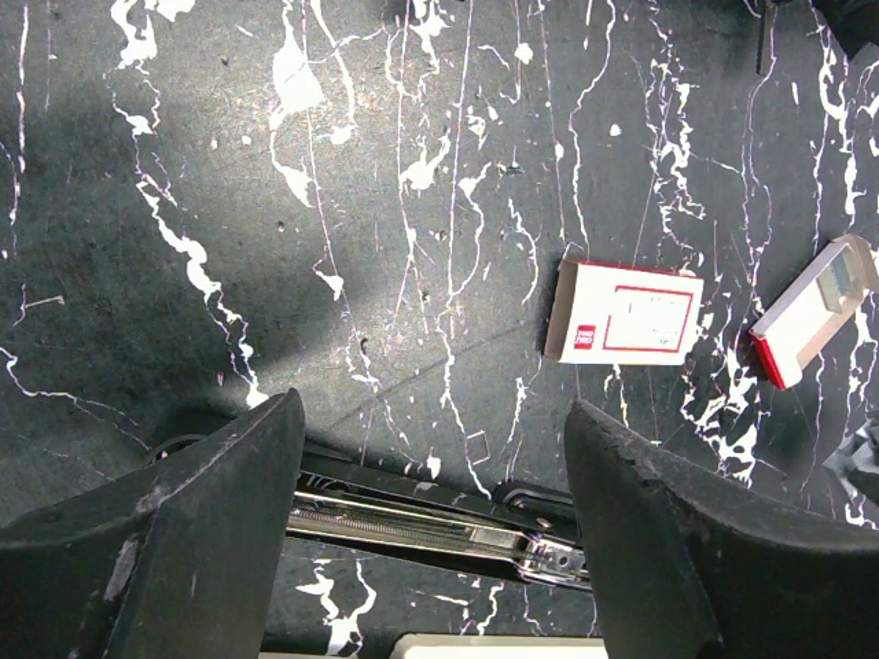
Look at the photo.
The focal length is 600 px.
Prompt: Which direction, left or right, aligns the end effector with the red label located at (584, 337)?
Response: right

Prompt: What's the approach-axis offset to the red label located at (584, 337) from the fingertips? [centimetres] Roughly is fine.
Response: roughly 7 centimetres

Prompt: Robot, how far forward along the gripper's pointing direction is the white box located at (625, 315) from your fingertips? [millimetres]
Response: roughly 76 millimetres

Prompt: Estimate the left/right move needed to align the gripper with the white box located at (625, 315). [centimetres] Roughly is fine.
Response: 8 centimetres to the right

